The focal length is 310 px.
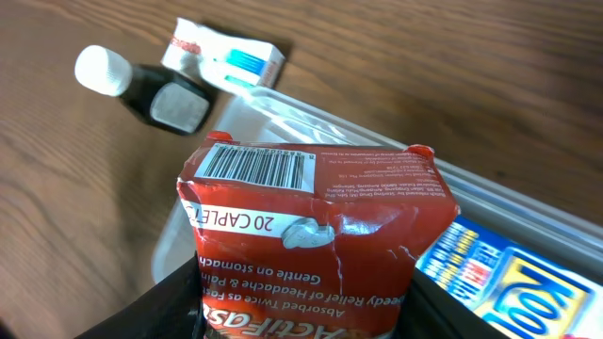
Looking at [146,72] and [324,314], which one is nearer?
[324,314]

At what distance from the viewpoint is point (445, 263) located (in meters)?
0.18

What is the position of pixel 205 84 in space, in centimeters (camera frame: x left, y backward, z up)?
(8.7, -28.7, 7.9)

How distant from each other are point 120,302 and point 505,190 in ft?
1.17

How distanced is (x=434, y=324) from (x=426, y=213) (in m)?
0.03

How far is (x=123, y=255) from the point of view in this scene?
0.31m

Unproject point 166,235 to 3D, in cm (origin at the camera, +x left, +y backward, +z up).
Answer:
(12.9, -29.7, -6.6)

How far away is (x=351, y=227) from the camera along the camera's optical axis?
72mm

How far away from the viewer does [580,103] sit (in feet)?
0.65

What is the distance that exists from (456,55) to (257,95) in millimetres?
159

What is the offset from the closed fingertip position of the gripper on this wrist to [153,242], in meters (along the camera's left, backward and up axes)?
(0.144, -0.207, -0.039)

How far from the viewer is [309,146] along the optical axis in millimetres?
91

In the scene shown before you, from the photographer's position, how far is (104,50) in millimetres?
202

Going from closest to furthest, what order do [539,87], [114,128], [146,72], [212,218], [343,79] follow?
[212,218] → [539,87] → [146,72] → [343,79] → [114,128]

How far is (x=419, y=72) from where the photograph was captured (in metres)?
0.24

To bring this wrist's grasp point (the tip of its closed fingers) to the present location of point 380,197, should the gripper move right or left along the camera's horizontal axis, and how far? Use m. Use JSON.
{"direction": "right", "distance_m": 0.020}

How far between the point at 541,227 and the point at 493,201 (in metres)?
0.03

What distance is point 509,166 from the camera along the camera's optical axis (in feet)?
0.67

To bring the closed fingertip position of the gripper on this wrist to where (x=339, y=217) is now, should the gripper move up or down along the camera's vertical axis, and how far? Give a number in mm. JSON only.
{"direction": "up", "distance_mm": 23}

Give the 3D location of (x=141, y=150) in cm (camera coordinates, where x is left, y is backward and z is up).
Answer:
(16.8, -32.7, 1.9)

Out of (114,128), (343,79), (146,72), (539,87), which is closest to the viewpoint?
(539,87)

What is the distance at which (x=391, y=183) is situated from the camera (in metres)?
0.08

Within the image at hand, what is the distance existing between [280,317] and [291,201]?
0.113ft

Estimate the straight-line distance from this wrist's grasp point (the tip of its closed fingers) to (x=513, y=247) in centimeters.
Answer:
14.2

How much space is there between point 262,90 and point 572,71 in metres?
0.22

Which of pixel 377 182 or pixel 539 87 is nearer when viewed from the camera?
pixel 377 182

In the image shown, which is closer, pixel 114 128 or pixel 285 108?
pixel 285 108
